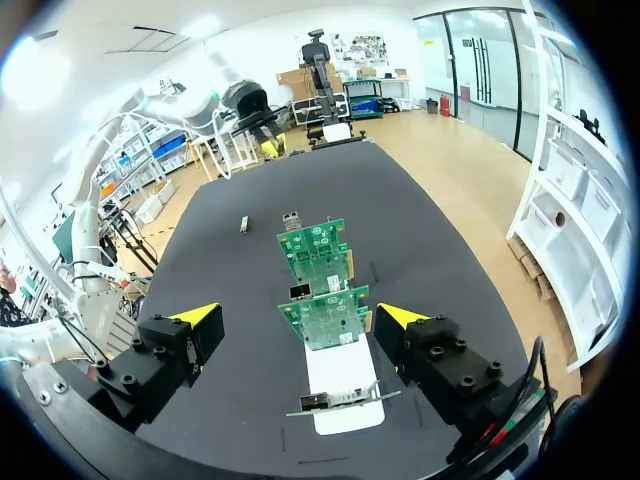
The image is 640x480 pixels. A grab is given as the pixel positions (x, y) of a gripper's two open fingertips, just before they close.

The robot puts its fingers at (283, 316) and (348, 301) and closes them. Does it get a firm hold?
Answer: No

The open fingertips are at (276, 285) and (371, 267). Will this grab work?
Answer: No

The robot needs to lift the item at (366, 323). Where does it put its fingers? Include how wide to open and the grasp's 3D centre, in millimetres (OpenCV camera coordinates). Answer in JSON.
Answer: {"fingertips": [[279, 321], [372, 293]], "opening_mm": 77, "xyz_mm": [16, 60, 158]}

